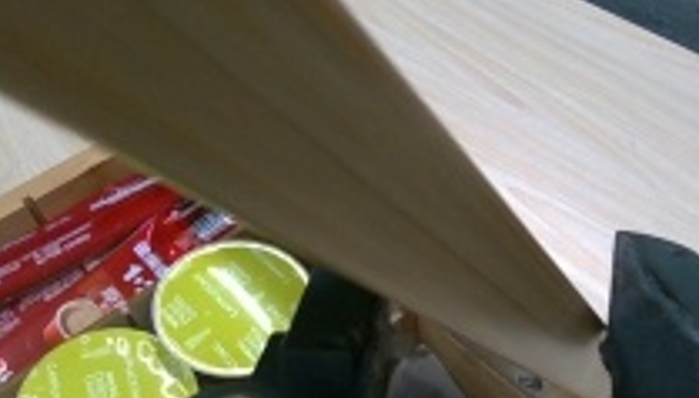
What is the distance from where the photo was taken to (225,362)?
230 mm

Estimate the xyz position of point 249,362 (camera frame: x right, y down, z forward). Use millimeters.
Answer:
(-31, 52, 230)

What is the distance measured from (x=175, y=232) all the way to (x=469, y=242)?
0.207 meters

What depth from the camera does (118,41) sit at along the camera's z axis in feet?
0.138

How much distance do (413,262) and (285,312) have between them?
0.587 feet

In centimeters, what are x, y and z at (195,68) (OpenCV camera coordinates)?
(-0.9, -0.8, 4.6)

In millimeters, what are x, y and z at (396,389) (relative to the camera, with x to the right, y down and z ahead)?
(14, 56, 210)

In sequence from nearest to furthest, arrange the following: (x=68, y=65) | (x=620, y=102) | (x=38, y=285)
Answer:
(x=68, y=65)
(x=38, y=285)
(x=620, y=102)

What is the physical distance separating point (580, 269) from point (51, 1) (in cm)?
31.9

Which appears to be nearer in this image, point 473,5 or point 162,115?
point 162,115

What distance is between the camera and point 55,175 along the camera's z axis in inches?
11.69

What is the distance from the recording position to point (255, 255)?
0.257m

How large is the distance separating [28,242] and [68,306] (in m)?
0.033

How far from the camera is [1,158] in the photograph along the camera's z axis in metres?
0.425

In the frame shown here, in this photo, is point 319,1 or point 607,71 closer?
point 319,1

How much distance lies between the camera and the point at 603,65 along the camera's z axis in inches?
17.20

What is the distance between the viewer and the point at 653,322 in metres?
0.080

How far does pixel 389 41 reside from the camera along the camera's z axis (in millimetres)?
470

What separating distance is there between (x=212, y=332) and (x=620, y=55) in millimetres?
325

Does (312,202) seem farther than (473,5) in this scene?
No

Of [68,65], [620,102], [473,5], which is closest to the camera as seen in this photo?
[68,65]

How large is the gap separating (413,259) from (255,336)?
0.176 meters

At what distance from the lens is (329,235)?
0.060 meters
